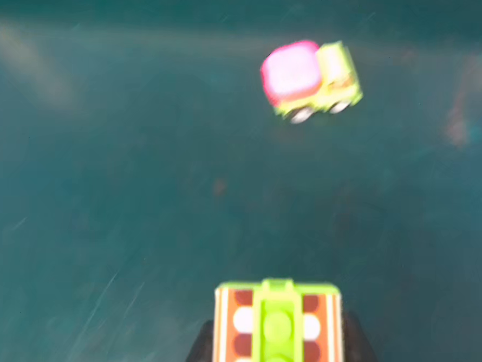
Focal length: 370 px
What is the depth value of the small lime-green toy vehicle at (x=311, y=83)? Round it.
Around 0.19 meters

How wide is the small lime-green toy vehicle at (x=311, y=83) where the fingers would close on it? Round it.
Around 0.05 meters

